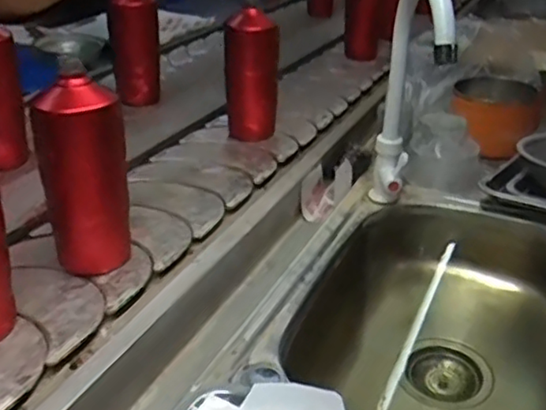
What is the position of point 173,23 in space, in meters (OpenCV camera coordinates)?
(-0.266, -0.486, 1.700)

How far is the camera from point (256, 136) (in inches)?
39.83

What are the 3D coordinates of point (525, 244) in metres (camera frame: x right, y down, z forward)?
(0.331, 0.052, 0.817)

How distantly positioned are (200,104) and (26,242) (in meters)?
0.465

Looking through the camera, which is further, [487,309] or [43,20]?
[43,20]

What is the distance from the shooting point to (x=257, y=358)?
592mm

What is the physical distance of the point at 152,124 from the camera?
41.62 inches

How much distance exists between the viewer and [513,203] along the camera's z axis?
2.701ft

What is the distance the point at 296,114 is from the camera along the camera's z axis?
108.9cm

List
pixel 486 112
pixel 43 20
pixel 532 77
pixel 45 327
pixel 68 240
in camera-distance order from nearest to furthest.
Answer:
pixel 45 327 → pixel 68 240 → pixel 486 112 → pixel 532 77 → pixel 43 20

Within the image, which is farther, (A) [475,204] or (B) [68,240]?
(A) [475,204]

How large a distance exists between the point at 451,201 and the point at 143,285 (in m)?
0.447

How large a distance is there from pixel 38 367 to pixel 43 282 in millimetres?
134

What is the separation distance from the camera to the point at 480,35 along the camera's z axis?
42.63 inches

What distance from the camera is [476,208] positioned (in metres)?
0.858

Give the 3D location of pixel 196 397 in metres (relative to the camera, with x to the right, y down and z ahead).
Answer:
(-0.064, 0.160, 0.533)

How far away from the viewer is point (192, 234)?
2.428 feet

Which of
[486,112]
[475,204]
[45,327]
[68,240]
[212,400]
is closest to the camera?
[212,400]

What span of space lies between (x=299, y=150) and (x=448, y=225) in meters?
0.255

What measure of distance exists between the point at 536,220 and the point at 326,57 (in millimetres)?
777

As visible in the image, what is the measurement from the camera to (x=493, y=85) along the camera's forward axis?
1.071m

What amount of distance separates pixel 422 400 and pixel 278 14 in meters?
1.469

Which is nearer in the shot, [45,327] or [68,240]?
[45,327]
